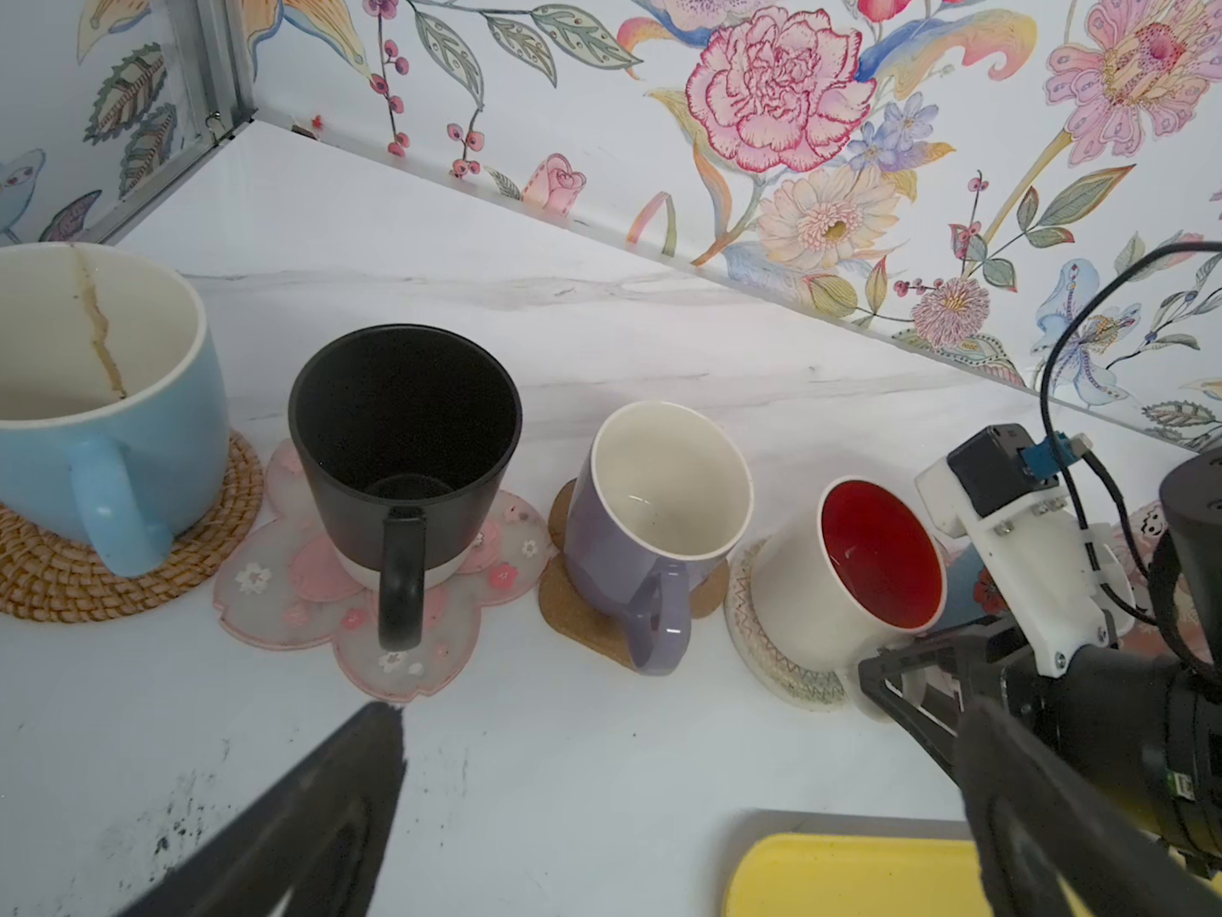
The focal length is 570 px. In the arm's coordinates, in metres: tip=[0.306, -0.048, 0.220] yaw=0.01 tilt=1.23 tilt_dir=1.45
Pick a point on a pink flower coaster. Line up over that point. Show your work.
Pink flower coaster: at (295, 612)
Where the gripper would land: (499, 887)
Offset right in the image ≈ -0.112 m
Offset up in the image ≈ 0.093 m
Image right, in the arm's axes = (cos(yaw), sin(yaw)) = (cos(0.01), sin(0.01)) = (1.000, 0.010)
Image up, in the arm's axes = (-sin(yaw), cos(yaw)) = (-0.010, 1.000)
Move = offset right * image right + offset up * image up = -0.112 * (1.000, 0.010) + 0.093 * (-0.010, 1.000) = (-0.113, 0.092) m
Target = tip + move = (0.306, -0.048) + (-0.113, 0.092) = (0.193, 0.044) m
Length of the move = sqrt((-0.113)^2 + 0.092^2) = 0.146 m
Lined up to begin with (within 0.02 m)? 0.146 >= 0.02, so no
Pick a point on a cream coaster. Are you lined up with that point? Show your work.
Cream coaster: at (774, 665)
Where the gripper would land: (499, 887)
Offset right in the image ≈ 0.140 m
Offset up in the image ≈ 0.100 m
Image right, in the arm's axes = (cos(yaw), sin(yaw)) = (cos(0.01), sin(0.01)) = (1.000, 0.010)
Image up, in the arm's axes = (-sin(yaw), cos(yaw)) = (-0.010, 1.000)
Move = offset right * image right + offset up * image up = 0.140 * (1.000, 0.010) + 0.100 * (-0.010, 1.000) = (0.139, 0.101) m
Target = tip + move = (0.306, -0.048) + (0.139, 0.101) = (0.445, 0.053) m
Length of the move = sqrt(0.139^2 + 0.101^2) = 0.172 m
Lined up (within 0.02 m)? 0.172 >= 0.02, so no
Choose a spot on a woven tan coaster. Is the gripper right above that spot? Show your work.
Woven tan coaster: at (4, 567)
Where the gripper would land: (499, 887)
Offset right in the image ≈ -0.221 m
Offset up in the image ≈ 0.093 m
Image right, in the arm's axes = (cos(yaw), sin(yaw)) = (cos(0.01), sin(0.01)) = (1.000, 0.010)
Image up, in the arm's axes = (-sin(yaw), cos(yaw)) = (-0.010, 1.000)
Move = offset right * image right + offset up * image up = -0.221 * (1.000, 0.010) + 0.093 * (-0.010, 1.000) = (-0.222, 0.091) m
Target = tip + move = (0.306, -0.048) + (-0.222, 0.091) = (0.084, 0.043) m
Length of the move = sqrt((-0.222)^2 + 0.091^2) = 0.240 m
Lined up (within 0.02 m)? 0.240 >= 0.02, so no
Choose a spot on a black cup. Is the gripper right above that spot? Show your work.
Black cup: at (402, 444)
Where the gripper would land: (499, 887)
Offset right in the image ≈ -0.088 m
Offset up in the image ≈ 0.169 m
Image right, in the arm's axes = (cos(yaw), sin(yaw)) = (cos(0.01), sin(0.01)) = (1.000, 0.010)
Image up, in the arm's axes = (-sin(yaw), cos(yaw)) = (-0.010, 1.000)
Move = offset right * image right + offset up * image up = -0.088 * (1.000, 0.010) + 0.169 * (-0.010, 1.000) = (-0.090, 0.168) m
Target = tip + move = (0.306, -0.048) + (-0.090, 0.168) = (0.216, 0.120) m
Length of the move = sqrt((-0.090)^2 + 0.168^2) = 0.191 m
Lined up (within 0.02 m)? 0.191 >= 0.02, so no
